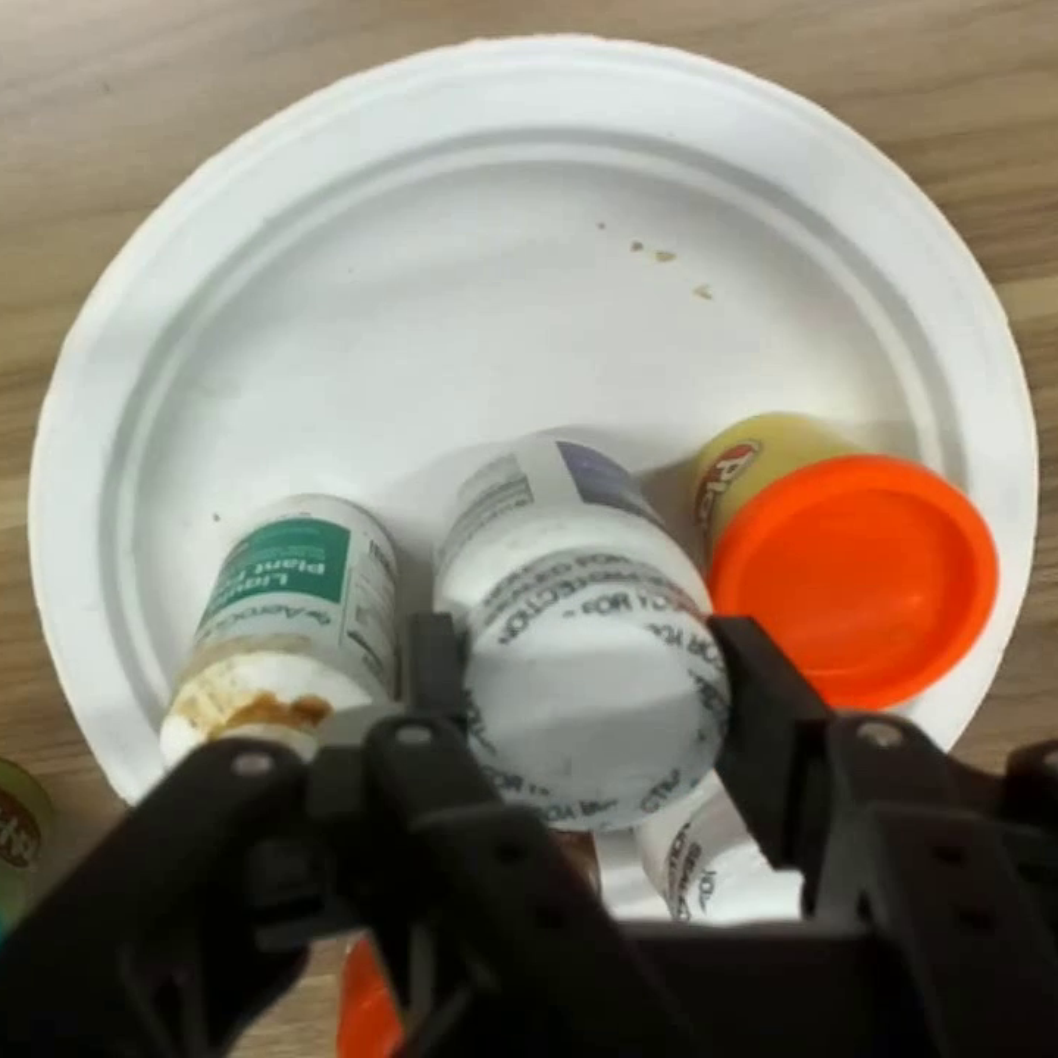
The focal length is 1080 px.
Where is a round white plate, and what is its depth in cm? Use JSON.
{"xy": [556, 232], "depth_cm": 22.6}
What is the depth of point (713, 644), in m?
0.156
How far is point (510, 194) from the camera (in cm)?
21.9
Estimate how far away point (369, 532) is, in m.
0.243
